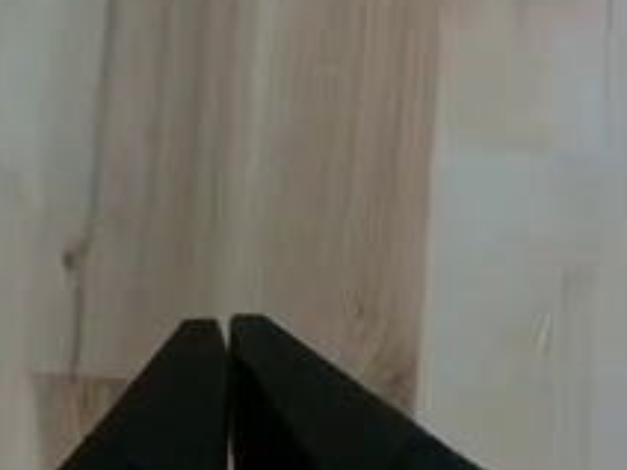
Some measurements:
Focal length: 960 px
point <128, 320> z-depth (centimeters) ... 20
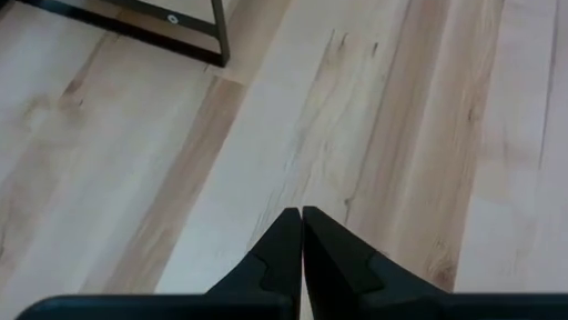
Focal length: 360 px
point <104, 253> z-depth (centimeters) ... 23
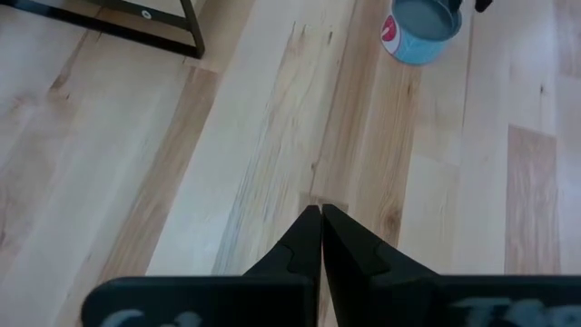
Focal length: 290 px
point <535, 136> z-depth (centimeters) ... 27
